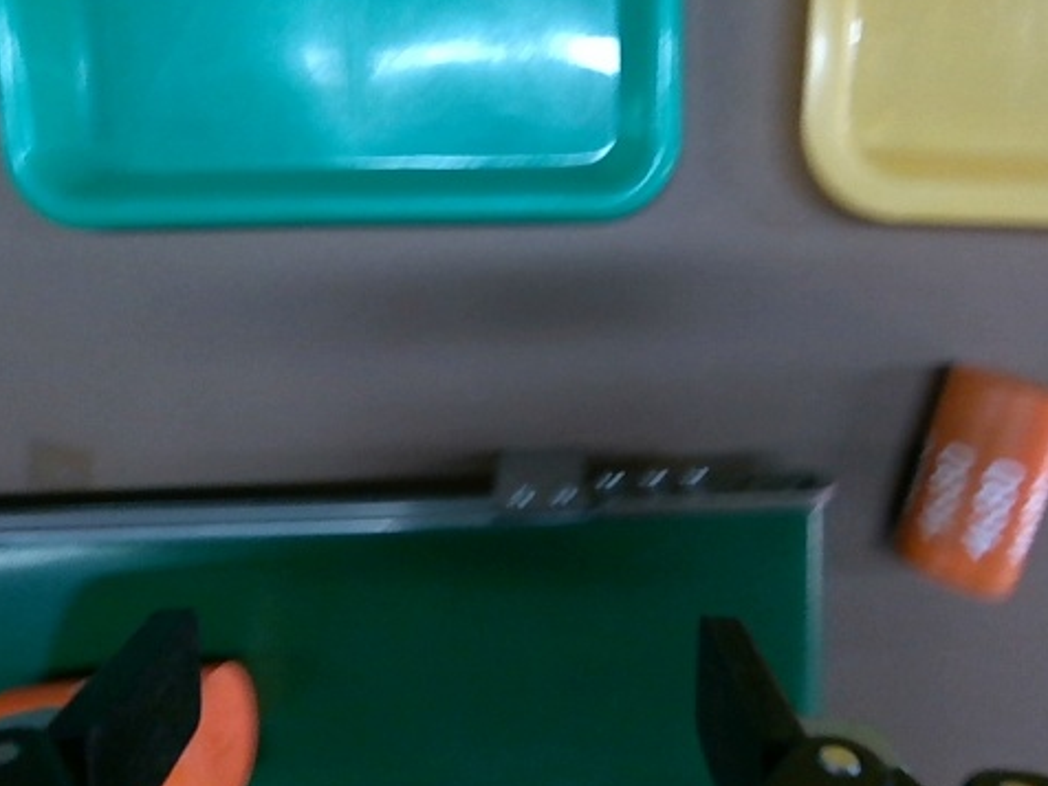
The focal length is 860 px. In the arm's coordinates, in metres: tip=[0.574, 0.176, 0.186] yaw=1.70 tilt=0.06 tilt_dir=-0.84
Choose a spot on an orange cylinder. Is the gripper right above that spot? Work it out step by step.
Orange cylinder: at (1002, 428)
Where the gripper would land: (503, 403)
Offset right in the image ≈ 0.189 m
Offset up in the image ≈ -0.004 m
Image right, in the arm's axes = (cos(yaw), sin(yaw)) = (cos(1.70), sin(1.70)) = (-0.129, 0.992)
Image up, in the arm's axes = (-sin(yaw), cos(yaw)) = (-0.992, -0.129)
Move = offset right × image right + offset up × image up = 0.189 × (-0.129, 0.992) + (-0.004) × (-0.992, -0.129) = (-0.020, 0.188) m
Goal = tip + move = (0.574, 0.176) + (-0.020, 0.188) = (0.554, 0.364) m
Distance to move = √((-0.020)² + 0.188²) = 0.189 m
Lined up (within 0.02 m)? 0.189 ≥ 0.02, so no
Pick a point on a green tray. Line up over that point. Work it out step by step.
Green tray: at (470, 64)
Where the gripper would land: (503, 403)
Offset right in the image ≈ -0.012 m
Offset up in the image ≈ 0.135 m
Image right, in the arm's axes = (cos(yaw), sin(yaw)) = (cos(1.70), sin(1.70)) = (-0.129, 0.992)
Image up, in the arm's axes = (-sin(yaw), cos(yaw)) = (-0.992, -0.129)
Move = offset right × image right + offset up × image up = -0.012 × (-0.129, 0.992) + 0.135 × (-0.992, -0.129) = (-0.132, -0.029) m
Goal = tip + move = (0.574, 0.176) + (-0.132, -0.029) = (0.442, 0.147) m
Distance to move = √((-0.132)² + (-0.029)²) = 0.135 m
Lined up before the move (within 0.02 m)? 0.135 ≥ 0.02, so no
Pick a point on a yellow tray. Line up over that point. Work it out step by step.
Yellow tray: at (1007, 71)
Where the gripper would land: (503, 403)
Offset right in the image ≈ 0.193 m
Offset up in the image ≈ 0.129 m
Image right, in the arm's axes = (cos(yaw), sin(yaw)) = (cos(1.70), sin(1.70)) = (-0.129, 0.992)
Image up, in the arm's axes = (-sin(yaw), cos(yaw)) = (-0.992, -0.129)
Move = offset right × image right + offset up × image up = 0.193 × (-0.129, 0.992) + 0.129 × (-0.992, -0.129) = (-0.153, 0.175) m
Goal = tip + move = (0.574, 0.176) + (-0.153, 0.175) = (0.421, 0.351) m
Distance to move = √((-0.153)² + 0.175²) = 0.232 m
Lined up before the move (within 0.02 m)? 0.232 ≥ 0.02, so no
